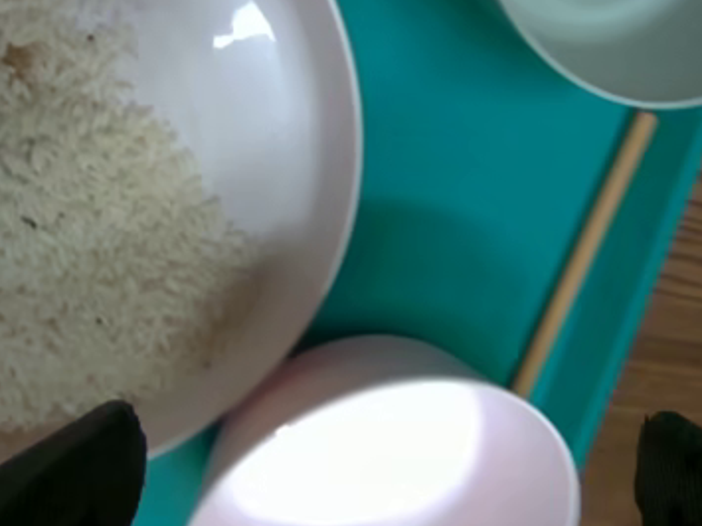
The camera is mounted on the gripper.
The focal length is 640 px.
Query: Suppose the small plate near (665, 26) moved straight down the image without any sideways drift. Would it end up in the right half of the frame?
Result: Yes
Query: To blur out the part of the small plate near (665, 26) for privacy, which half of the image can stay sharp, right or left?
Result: Left
